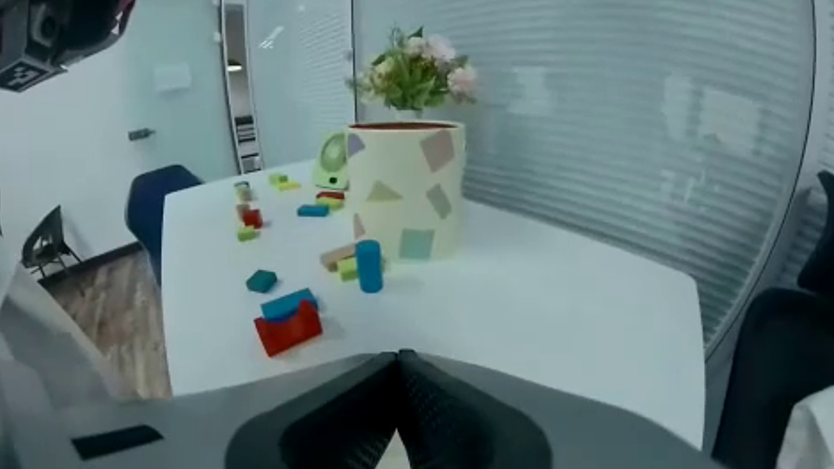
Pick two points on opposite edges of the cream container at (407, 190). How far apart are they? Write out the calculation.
Actual size ≈ 15.8 cm
Edges: (348, 190), (460, 190)
Size in pixels = 460 - 348 = 112 px
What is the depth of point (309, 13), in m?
0.891
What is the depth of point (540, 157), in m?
0.506
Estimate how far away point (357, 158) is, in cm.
34.8
